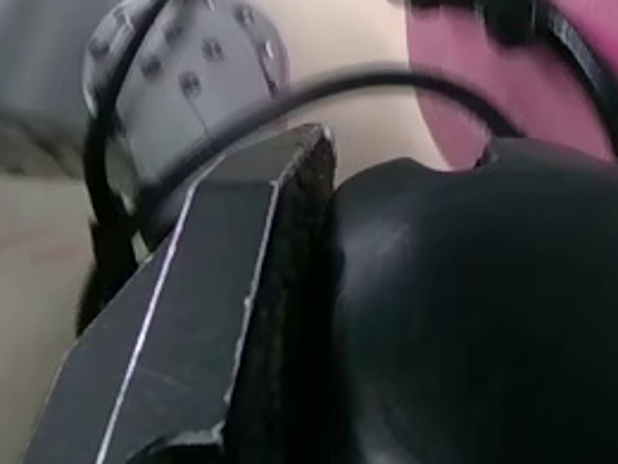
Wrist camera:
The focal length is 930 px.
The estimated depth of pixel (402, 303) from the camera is 2.9 inches.
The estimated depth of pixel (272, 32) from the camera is 10.9 inches.
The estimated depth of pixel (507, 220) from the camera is 3.1 inches.
